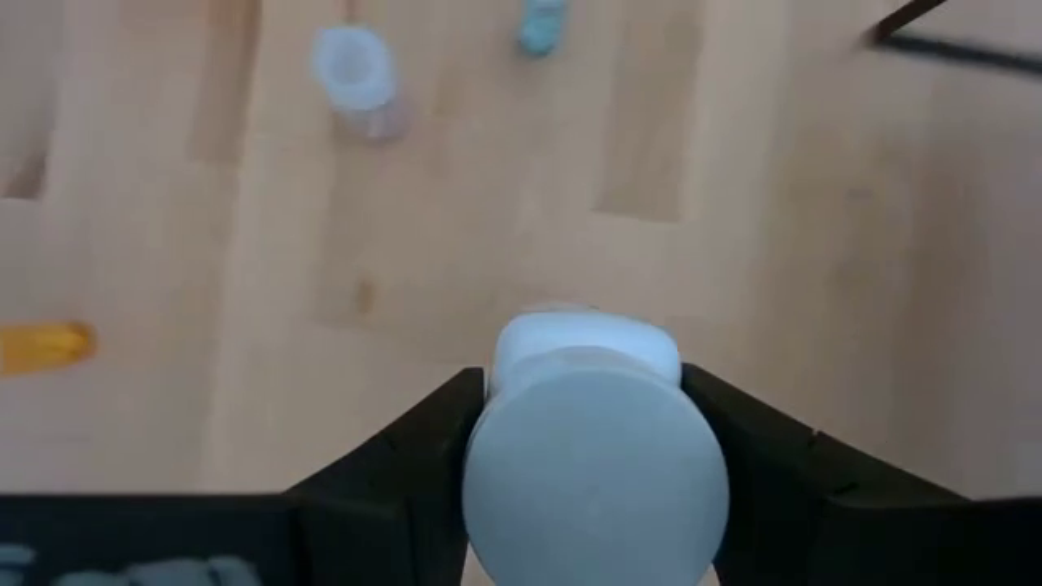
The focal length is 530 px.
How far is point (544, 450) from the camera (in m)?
0.072
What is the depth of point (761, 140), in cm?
29.3
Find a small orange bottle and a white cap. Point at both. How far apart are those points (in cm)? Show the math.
Small orange bottle: at (41, 347), depth: about 23.7 cm
White cap: at (352, 62), depth: about 21.7 cm
Offset in the image plane: about 19.1 cm
Depth offset = 23.7 - 21.7 = 2.0 cm
Total distance = sqrt(offset in the image plane^2 + depth offset^2) = sqrt(19.1^2 + 2.0^2) = 19.2 cm
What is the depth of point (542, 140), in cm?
28.3
